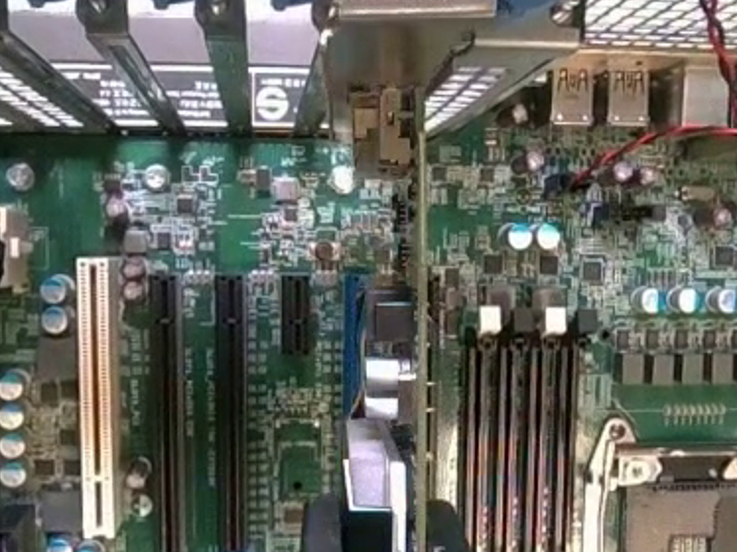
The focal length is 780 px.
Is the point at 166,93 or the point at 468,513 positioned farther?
the point at 468,513

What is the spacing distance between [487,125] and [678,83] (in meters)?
0.057

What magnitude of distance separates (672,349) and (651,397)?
0.057 ft

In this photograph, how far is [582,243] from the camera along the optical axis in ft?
0.858

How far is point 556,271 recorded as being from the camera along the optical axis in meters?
0.260

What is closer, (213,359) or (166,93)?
(166,93)

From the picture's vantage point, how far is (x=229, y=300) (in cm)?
23.9

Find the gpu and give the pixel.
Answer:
(395, 375)

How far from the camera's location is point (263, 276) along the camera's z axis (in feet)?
0.811

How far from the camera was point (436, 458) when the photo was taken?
0.253 metres

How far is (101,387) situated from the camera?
0.228 m

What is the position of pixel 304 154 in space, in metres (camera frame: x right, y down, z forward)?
(-0.021, -0.038, 0.249)

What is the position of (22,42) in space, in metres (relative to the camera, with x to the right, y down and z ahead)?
(-0.063, -0.042, 0.139)

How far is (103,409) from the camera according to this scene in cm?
22.8

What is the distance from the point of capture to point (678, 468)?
26.6 centimetres

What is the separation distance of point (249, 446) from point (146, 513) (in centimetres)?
3.9

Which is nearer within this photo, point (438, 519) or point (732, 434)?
point (438, 519)

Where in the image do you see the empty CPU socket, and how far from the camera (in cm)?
[694,535], 26.8 cm

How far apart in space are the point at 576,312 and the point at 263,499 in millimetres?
116
